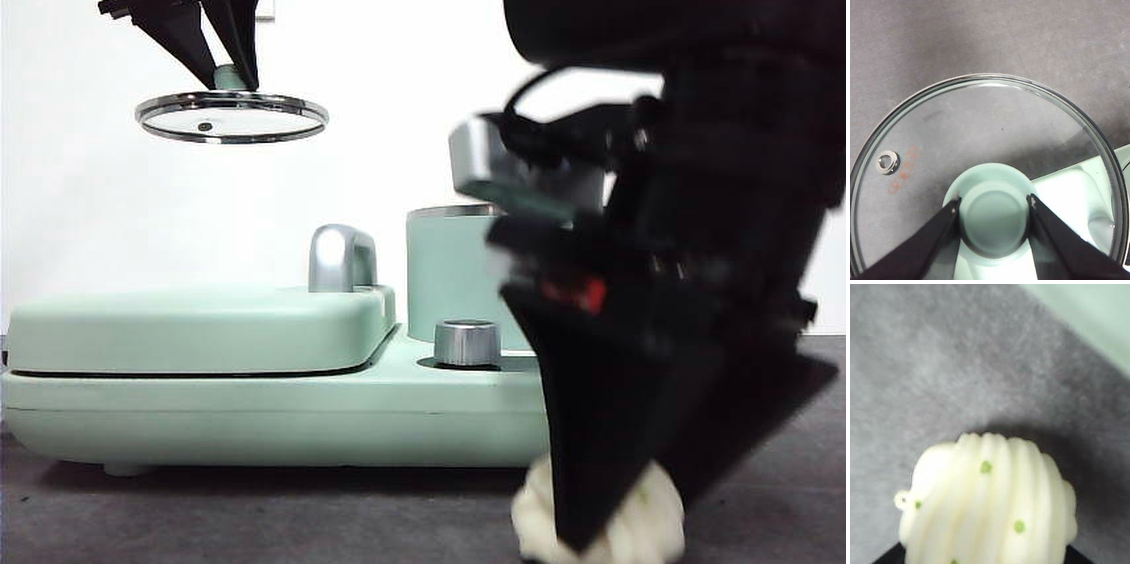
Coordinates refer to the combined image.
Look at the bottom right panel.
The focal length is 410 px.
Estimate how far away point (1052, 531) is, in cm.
9.5
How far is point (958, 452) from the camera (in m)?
0.107
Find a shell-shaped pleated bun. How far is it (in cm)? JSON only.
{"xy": [986, 543], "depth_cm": 9.4}
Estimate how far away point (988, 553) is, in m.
0.093
